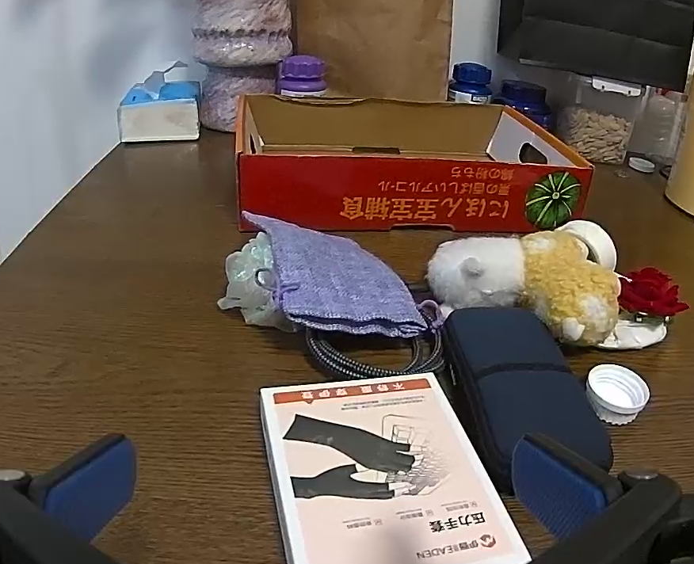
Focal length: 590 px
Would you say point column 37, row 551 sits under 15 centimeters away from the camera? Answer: Yes
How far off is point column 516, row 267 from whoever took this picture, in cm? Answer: Around 38.8 centimeters
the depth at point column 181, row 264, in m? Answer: Around 0.446 meters
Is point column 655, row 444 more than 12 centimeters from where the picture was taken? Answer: Yes
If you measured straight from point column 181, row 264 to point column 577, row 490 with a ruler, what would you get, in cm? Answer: Around 38.6 centimeters
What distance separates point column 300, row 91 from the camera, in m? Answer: Around 0.708 meters
